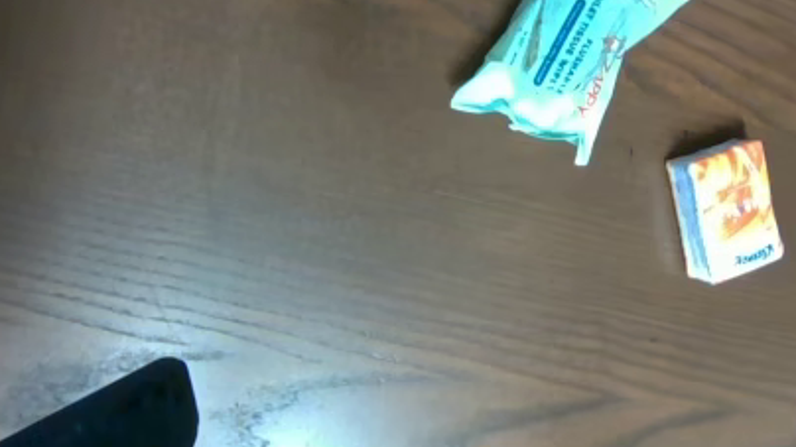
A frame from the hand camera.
[request] i wonder if the orange box is wider than 100 mm
Return a boolean.
[reply] false
[request] Please, the length of the orange box? Roughly is fine.
[reply] 74 mm
[request] What's the distance from my viewpoint to the orange box? Roughly is fine.
[reply] 362 mm
